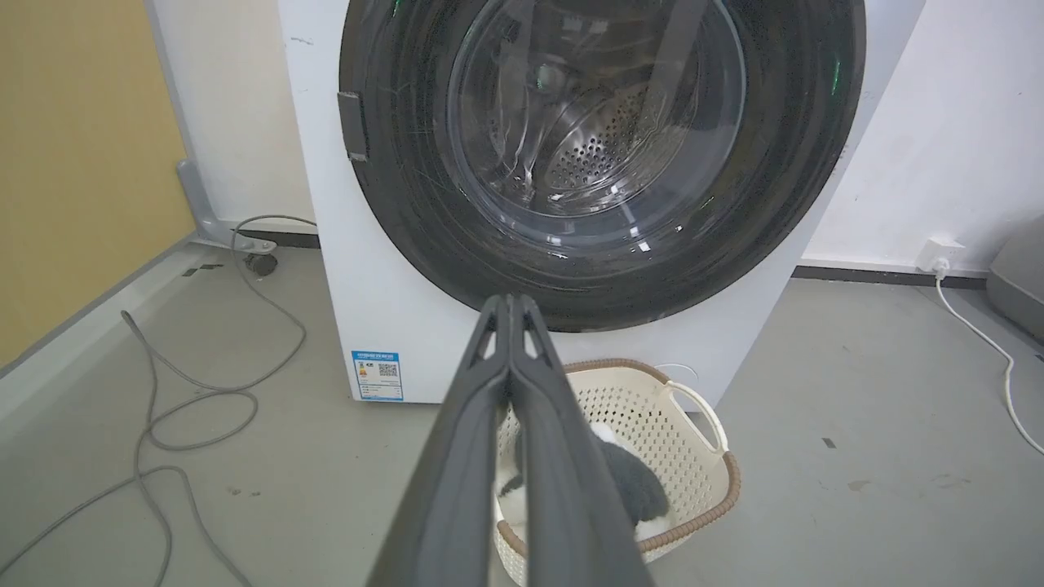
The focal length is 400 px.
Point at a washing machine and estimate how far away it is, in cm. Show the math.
Pixel: (577, 153)
Edge pixels: (313, 201), (828, 201)
Size in the image = 828 - 313 = 515 px
True size ≈ 60.2 cm
Distance from the camera = focal length * true size / size in the image = 400 * 60.2 / 515 = 46.8 cm
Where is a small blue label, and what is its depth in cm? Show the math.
Pixel: (378, 373)
Edge pixels: (355, 375), (400, 375)
Size in the image = 400 - 355 = 45 px
True size ≈ 7.1 cm
Distance from the camera = focal length * true size / size in the image = 400 * 7.1 / 45 = 63.1 cm
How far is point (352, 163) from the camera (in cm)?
40.1
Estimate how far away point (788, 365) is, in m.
0.845
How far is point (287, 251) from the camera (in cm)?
107.2
